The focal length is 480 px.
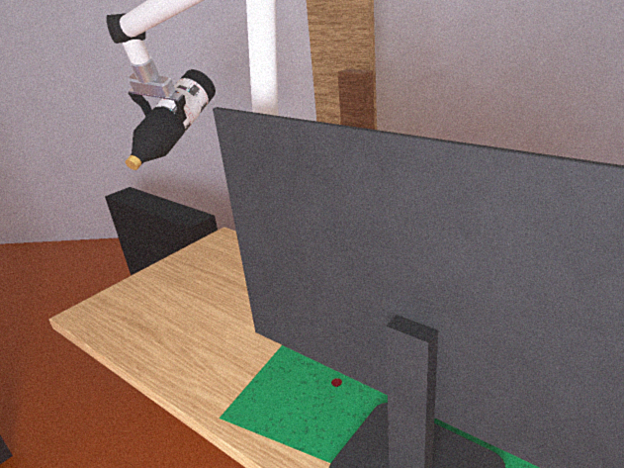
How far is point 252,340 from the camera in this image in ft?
3.246

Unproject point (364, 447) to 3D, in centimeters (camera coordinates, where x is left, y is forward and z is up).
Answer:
(-8.0, 72.6, -32.5)

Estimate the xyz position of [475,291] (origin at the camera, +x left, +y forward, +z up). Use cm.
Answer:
(-16.9, 48.7, -6.0)

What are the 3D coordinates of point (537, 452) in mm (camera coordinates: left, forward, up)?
(-256, 525, -248)

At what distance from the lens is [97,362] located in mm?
2366

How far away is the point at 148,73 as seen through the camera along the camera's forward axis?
1.075 metres

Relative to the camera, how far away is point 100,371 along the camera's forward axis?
7.574 feet

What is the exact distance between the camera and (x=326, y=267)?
24.39 inches

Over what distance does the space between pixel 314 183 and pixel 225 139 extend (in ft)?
0.485

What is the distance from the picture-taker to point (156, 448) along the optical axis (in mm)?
1888

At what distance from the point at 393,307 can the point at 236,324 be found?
1.790 ft

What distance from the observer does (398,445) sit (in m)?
0.641

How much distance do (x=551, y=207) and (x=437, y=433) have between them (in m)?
0.470

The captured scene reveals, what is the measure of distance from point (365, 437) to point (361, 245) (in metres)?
0.352

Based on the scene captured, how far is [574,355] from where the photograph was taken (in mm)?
445

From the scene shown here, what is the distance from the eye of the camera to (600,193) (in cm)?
37.0
